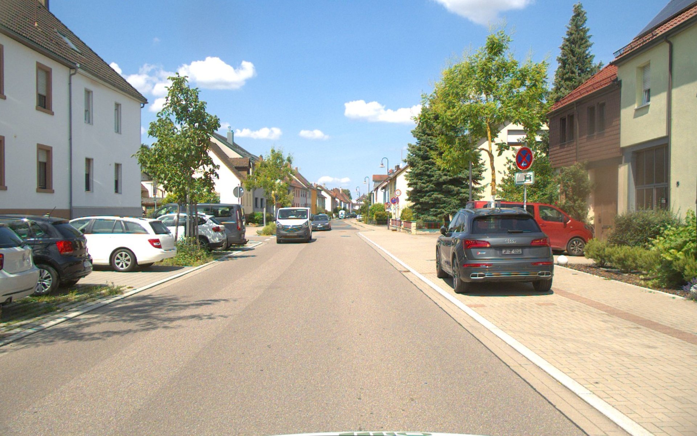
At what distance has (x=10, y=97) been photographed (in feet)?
69.0

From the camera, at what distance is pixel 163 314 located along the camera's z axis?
9238 mm

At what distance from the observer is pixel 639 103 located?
2044cm

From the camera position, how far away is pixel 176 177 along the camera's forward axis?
18.8m

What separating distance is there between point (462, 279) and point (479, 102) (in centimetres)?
540

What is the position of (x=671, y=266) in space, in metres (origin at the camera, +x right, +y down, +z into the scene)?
(6.74, 1.06, 12.48)

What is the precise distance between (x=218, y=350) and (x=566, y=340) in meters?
4.18

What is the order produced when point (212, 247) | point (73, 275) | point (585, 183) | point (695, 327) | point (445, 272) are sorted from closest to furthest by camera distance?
point (695, 327) → point (73, 275) → point (445, 272) → point (212, 247) → point (585, 183)

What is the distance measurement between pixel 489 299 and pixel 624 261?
5945 mm

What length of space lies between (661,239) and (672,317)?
433cm

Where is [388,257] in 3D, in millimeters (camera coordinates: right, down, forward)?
(1300, 1522, 21980)

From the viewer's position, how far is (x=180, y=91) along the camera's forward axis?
18.7m

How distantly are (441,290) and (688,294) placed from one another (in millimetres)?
4579

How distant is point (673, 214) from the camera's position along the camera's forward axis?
1546 centimetres

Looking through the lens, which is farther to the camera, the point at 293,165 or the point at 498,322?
the point at 293,165

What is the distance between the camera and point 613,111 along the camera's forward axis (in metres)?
22.3

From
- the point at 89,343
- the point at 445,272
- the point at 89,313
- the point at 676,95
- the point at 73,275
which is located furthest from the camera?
the point at 676,95

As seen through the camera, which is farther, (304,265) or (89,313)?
(304,265)

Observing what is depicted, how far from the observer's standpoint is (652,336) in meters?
7.36

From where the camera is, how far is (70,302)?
10.5 m

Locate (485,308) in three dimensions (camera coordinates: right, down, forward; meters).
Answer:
(2.18, 1.49, 9.75)

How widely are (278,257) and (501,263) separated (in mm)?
11962

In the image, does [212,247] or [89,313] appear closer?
[89,313]
